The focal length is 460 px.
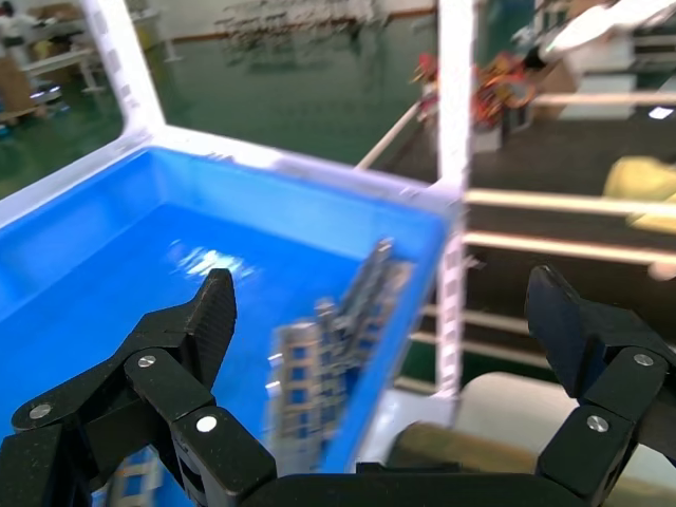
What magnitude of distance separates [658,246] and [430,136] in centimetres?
73.7

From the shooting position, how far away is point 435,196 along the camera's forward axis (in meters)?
0.564

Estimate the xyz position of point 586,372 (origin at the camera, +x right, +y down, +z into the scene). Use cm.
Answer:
(6.6, 3.2, 11.9)

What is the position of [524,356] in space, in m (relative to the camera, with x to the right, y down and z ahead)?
(0.477, 0.264, 1.156)

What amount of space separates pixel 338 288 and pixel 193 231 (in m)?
0.186

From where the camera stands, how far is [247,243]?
0.504 metres

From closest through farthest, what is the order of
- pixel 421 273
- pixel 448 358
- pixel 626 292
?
1. pixel 421 273
2. pixel 448 358
3. pixel 626 292

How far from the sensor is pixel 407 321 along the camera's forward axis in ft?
1.081

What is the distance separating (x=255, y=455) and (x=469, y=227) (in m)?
1.044

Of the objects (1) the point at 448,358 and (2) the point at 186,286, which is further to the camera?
(1) the point at 448,358

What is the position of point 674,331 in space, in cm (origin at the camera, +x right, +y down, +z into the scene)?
(88.3, 20.4, 116.5)

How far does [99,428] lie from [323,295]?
13.57 inches

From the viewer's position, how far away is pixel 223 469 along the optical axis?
0.075 meters

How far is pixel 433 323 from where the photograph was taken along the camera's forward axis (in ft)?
4.256

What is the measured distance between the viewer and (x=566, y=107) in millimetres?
1453

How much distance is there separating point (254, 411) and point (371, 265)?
166 mm

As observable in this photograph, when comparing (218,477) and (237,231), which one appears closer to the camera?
(218,477)

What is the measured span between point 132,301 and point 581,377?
0.402 meters

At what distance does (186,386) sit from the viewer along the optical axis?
0.315 feet

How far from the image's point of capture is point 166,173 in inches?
21.59

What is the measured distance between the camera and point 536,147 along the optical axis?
4.261 feet

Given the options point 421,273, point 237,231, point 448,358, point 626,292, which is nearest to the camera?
point 421,273

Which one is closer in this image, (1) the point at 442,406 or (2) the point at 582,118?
(1) the point at 442,406
